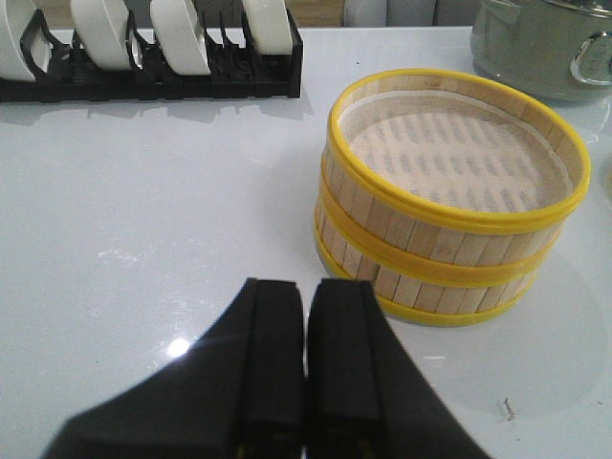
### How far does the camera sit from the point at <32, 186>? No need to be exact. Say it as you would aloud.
Forty-nine centimetres

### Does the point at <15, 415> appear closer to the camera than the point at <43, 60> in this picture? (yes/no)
Yes

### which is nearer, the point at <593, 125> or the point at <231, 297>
The point at <231, 297>

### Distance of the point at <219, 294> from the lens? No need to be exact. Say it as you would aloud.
Forty-one centimetres

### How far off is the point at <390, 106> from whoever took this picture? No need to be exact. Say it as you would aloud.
Forty-eight centimetres

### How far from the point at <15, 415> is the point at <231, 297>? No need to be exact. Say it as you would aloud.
Seventeen centimetres

